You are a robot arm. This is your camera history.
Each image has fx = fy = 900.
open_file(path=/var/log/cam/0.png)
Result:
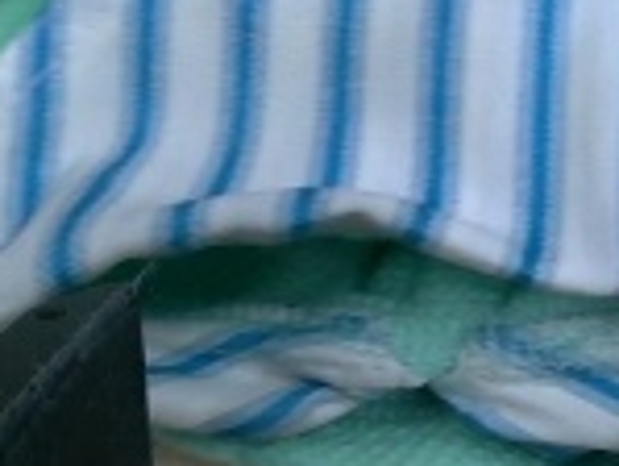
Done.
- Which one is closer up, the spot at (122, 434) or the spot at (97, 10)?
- The spot at (122, 434).
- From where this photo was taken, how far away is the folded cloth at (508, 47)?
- 0.133 m.
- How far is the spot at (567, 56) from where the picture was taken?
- 0.132 m.
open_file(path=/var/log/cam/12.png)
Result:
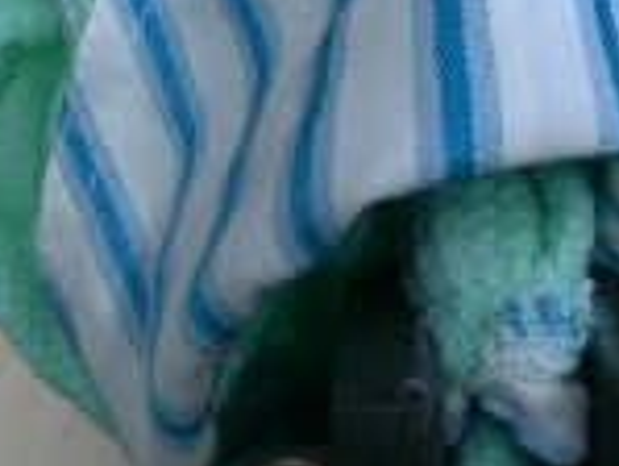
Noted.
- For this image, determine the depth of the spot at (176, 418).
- 0.094 m.
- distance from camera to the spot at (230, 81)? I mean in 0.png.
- 0.138 m.
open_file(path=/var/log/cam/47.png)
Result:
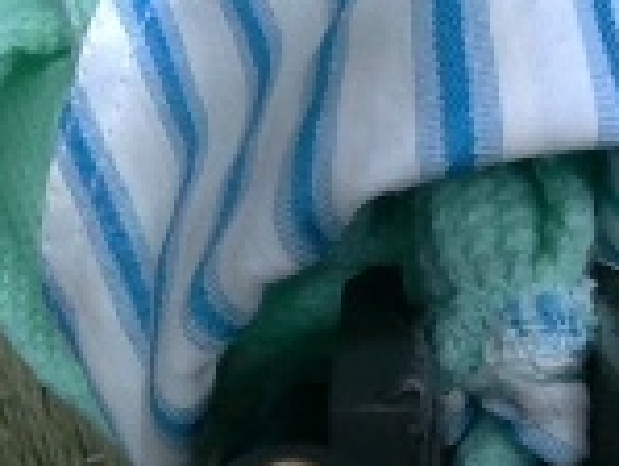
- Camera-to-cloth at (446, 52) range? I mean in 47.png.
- 0.074 m.
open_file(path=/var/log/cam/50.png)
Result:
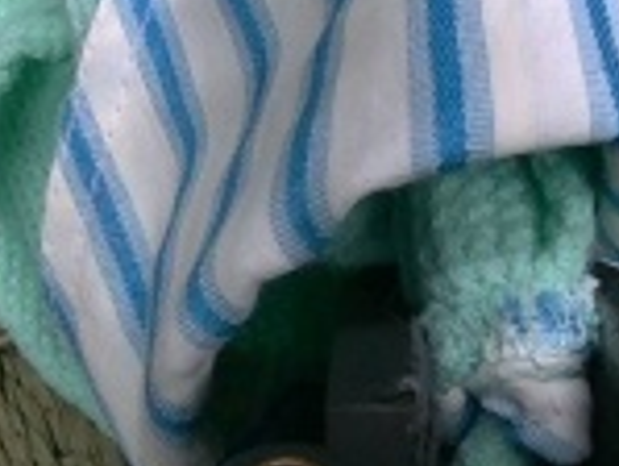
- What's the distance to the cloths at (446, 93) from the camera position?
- 0.074 m.
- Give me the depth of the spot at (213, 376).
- 0.095 m.
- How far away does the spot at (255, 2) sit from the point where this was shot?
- 0.089 m.
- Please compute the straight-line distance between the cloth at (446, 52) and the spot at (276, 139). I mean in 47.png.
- 0.018 m.
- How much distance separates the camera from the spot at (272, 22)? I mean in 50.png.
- 0.087 m.
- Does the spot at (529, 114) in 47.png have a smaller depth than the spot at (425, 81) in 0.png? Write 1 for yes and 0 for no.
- 1
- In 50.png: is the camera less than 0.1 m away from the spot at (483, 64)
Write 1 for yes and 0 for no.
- 1
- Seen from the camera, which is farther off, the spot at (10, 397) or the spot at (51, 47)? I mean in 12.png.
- The spot at (10, 397).
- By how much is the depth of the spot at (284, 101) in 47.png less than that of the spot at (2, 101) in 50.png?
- 0.029 m.
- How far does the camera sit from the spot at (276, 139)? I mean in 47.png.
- 0.083 m.
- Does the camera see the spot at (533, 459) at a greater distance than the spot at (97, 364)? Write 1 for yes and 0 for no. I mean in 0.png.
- 1
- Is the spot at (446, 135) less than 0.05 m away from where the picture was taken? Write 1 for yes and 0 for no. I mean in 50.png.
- 0
